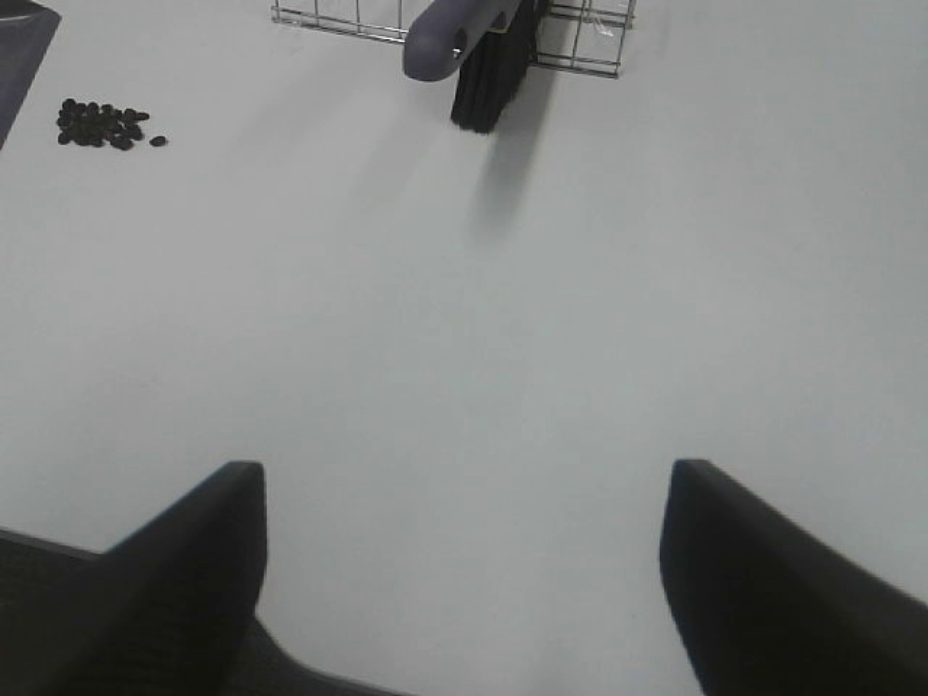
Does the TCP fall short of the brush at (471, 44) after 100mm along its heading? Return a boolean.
True

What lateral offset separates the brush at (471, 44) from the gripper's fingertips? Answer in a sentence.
Seen from the wrist camera, the brush at (471, 44) is offset from the fingertips by 11mm right.

